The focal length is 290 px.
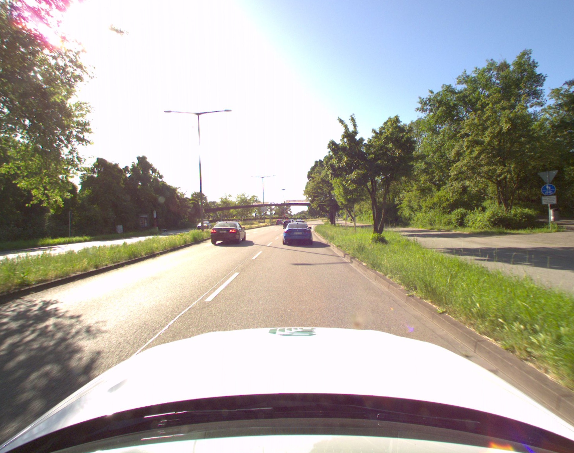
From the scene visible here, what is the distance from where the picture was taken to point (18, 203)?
33.4 metres

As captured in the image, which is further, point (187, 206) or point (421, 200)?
point (187, 206)

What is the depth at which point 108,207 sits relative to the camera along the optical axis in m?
43.9

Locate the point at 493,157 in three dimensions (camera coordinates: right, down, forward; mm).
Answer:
(13107, -4357, 18142)

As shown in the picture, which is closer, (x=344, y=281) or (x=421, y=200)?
(x=344, y=281)

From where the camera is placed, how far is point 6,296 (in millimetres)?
5827

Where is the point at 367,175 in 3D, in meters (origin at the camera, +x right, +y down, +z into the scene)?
(3.44, -2.16, 12.30)

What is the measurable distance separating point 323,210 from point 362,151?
37406 millimetres

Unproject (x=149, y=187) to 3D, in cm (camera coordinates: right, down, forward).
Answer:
(-2549, -721, 5345)

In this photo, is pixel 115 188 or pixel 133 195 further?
pixel 133 195

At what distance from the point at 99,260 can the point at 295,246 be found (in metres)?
9.94

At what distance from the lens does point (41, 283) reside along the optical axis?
6.80 metres

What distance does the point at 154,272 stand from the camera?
28.7 ft

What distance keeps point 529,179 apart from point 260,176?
51.0 metres

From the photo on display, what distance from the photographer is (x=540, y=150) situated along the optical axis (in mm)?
17655

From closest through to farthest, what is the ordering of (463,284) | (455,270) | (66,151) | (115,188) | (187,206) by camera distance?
(463,284) → (455,270) → (66,151) → (115,188) → (187,206)

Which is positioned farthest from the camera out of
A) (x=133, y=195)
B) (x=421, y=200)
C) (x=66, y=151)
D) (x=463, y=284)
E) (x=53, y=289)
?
(x=133, y=195)

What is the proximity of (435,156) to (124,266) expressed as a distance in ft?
90.4

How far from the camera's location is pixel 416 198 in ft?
104

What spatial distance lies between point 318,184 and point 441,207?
19.7 metres

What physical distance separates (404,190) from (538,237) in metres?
24.3

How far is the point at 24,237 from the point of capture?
1177 inches

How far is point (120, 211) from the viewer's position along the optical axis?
45.7m
